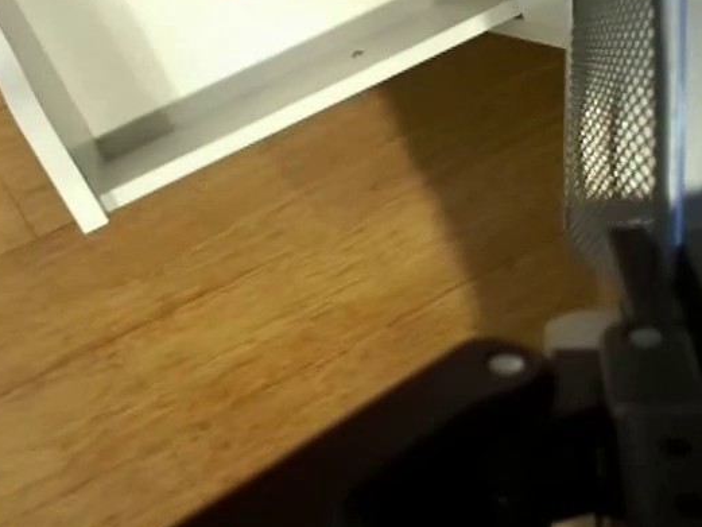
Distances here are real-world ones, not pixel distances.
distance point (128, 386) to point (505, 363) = 1098 mm
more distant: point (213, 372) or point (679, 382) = Point (213, 372)
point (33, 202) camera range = 1094 mm
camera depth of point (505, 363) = 120 mm
